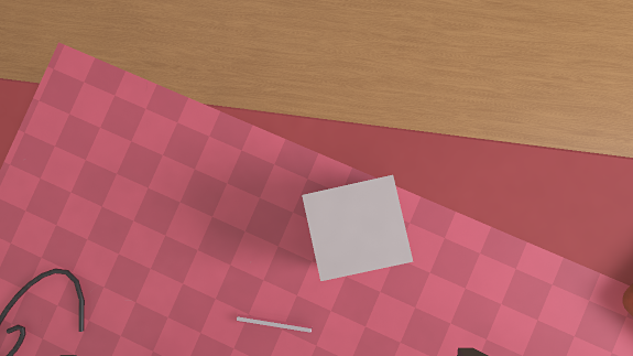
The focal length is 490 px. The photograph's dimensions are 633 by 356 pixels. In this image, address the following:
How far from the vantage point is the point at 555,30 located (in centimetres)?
122.8

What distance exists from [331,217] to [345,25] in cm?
102.5

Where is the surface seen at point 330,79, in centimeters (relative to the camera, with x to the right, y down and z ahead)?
(3.6, -25.2, 125.5)

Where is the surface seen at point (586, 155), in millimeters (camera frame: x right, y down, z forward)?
(221, -18, 400)

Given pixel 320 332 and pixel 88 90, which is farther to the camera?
pixel 88 90

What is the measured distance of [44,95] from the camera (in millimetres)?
433

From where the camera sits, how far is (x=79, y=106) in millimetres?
430

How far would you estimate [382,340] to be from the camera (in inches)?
15.72

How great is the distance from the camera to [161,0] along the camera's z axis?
4.262 feet

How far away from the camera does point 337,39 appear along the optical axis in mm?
1261

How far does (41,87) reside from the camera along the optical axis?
433 mm

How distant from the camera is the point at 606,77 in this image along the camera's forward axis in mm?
1212

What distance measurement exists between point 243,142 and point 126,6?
1.081 meters

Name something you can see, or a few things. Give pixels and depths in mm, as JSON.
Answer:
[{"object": "block", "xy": [357, 228], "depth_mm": 327}]

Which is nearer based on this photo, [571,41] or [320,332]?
[320,332]

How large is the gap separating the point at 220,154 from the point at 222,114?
35 millimetres

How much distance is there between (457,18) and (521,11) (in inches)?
6.27
